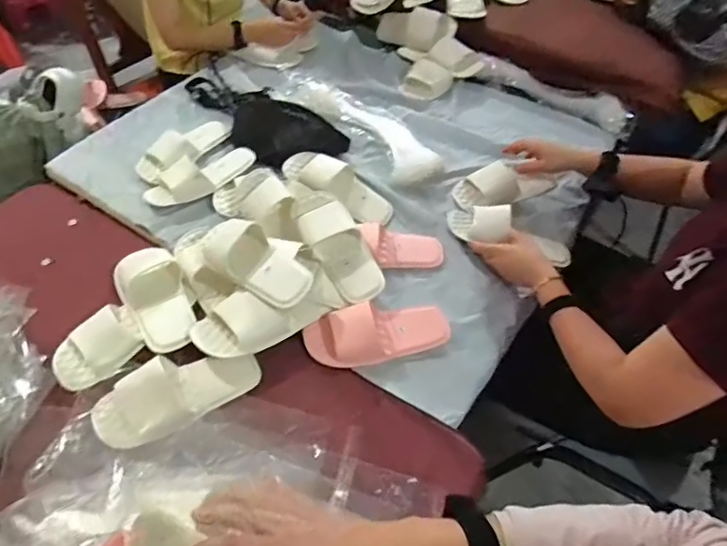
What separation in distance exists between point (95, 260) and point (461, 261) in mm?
646

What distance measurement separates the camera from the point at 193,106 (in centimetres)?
115.8

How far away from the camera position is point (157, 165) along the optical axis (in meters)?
1.011

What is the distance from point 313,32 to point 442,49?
1.095 ft

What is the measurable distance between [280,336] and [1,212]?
584 mm

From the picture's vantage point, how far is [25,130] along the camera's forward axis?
113.9cm

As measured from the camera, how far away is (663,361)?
25.96 inches

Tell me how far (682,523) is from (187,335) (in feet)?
2.132

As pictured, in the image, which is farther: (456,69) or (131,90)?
(131,90)

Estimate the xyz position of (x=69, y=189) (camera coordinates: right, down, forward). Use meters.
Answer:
(-0.567, -0.161, 0.977)

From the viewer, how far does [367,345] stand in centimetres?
80.6

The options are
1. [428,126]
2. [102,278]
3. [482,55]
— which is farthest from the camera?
[482,55]

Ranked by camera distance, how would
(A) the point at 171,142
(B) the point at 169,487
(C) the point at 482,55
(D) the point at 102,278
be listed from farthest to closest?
(C) the point at 482,55
(A) the point at 171,142
(D) the point at 102,278
(B) the point at 169,487

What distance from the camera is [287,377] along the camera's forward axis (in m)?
0.796

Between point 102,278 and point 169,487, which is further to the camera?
point 102,278

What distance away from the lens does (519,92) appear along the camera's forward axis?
4.048 ft

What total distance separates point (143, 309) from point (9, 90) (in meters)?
0.866

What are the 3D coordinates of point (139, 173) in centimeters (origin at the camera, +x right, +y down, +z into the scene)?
(-44.7, -19.8, 101.2)

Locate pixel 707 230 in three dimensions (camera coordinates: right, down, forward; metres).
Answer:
(0.500, -0.062, 0.783)

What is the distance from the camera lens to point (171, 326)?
80.7 centimetres

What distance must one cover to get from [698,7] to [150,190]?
35.16 inches

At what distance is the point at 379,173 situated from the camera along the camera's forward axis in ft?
3.395
